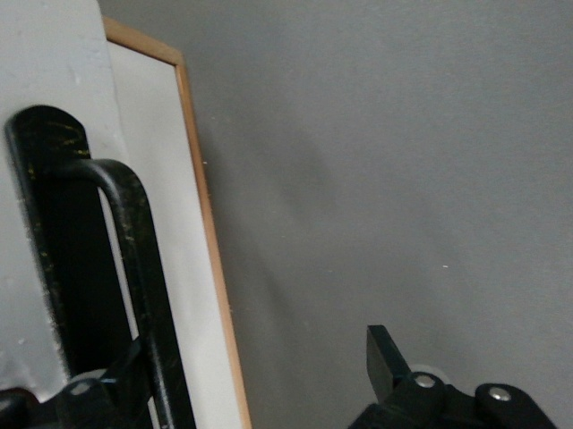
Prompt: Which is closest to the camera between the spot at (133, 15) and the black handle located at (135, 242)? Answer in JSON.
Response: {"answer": "black handle located at (135, 242)"}

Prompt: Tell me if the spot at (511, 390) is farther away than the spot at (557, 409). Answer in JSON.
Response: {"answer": false}

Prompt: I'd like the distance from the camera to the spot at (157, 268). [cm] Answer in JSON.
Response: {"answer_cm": 12.0}

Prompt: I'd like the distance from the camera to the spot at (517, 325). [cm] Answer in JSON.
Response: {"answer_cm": 23.8}

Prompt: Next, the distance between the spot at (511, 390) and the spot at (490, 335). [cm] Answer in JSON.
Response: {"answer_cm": 17.0}

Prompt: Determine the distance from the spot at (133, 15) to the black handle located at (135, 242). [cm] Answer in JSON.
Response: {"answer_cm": 25.2}

